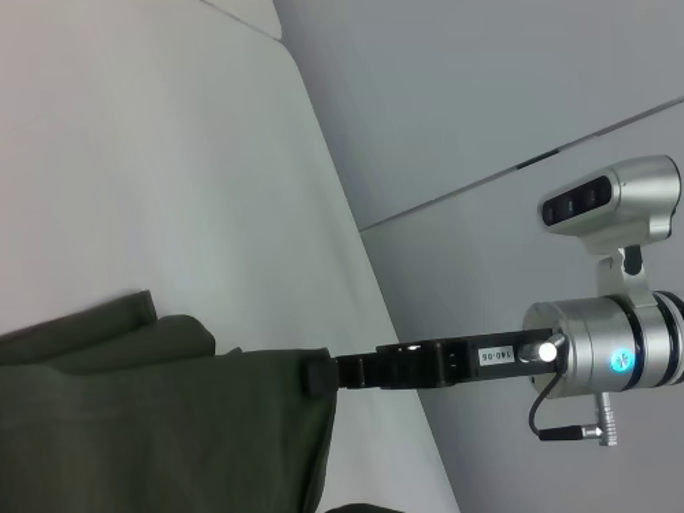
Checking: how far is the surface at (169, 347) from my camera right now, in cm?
42.4 centimeters.
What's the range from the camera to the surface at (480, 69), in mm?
792 millimeters.
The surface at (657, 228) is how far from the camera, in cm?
51.5 centimeters.
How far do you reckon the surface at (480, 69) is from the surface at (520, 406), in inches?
12.7 inches.
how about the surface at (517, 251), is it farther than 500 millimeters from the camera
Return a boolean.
True
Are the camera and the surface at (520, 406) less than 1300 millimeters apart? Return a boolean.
True
